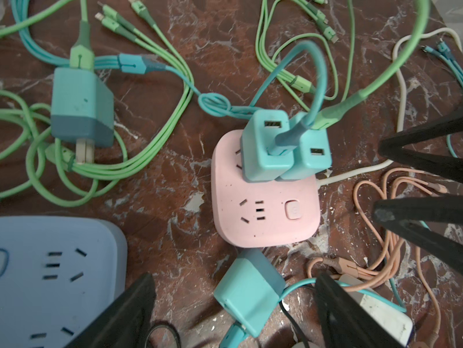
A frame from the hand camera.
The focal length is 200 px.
Keeping the blue socket at column 33, row 271 visible while masking the loose teal adapter, from which side of the image should a card slide in: left or right?
right

Seen from the camera, does reaching the blue socket at column 33, row 271 from its right put the hand between the loose teal adapter and the blue socket at column 33, row 271?
yes

